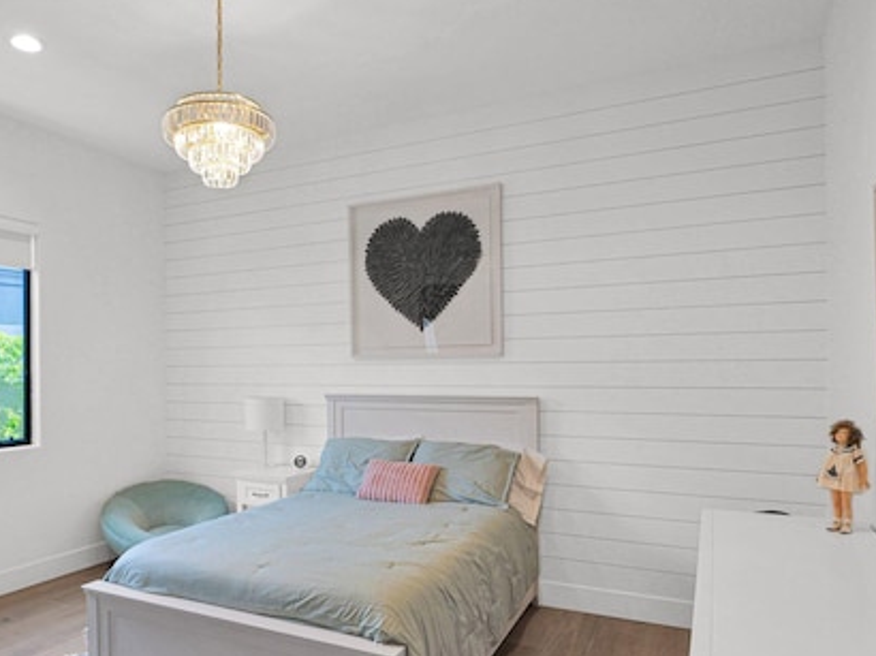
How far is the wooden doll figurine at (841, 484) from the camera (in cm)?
206.2
